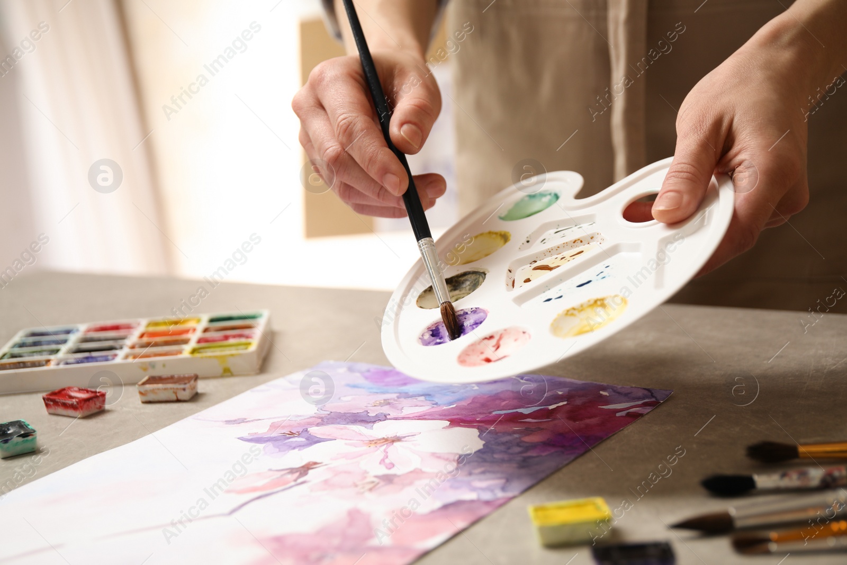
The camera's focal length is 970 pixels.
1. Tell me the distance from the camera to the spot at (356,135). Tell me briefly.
Looks like 61 cm.
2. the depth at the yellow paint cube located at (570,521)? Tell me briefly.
Depth: 41 cm.
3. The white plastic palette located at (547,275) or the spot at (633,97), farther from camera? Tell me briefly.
the spot at (633,97)
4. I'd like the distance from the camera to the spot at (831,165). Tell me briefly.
Somewhere near 72 cm.
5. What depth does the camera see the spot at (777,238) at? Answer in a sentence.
The spot at (777,238) sits about 74 cm away.
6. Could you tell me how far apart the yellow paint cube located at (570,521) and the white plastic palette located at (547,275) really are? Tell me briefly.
Roughly 15 cm in a straight line.
